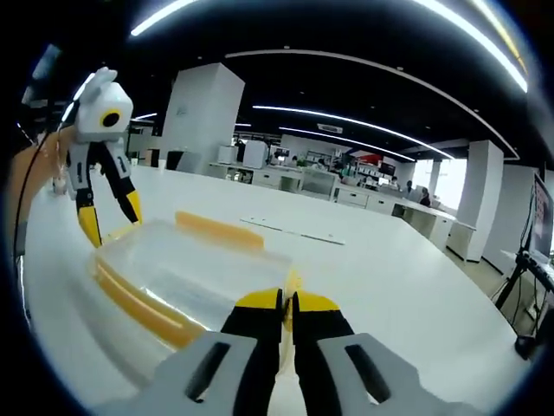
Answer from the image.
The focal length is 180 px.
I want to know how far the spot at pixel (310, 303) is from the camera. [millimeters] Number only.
89

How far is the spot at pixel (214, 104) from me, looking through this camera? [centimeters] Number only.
254.7

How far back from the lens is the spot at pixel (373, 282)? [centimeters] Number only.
30.2

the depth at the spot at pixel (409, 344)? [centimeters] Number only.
15.3

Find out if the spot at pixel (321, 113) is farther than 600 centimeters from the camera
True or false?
False.

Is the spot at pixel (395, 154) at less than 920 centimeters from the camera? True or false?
True.

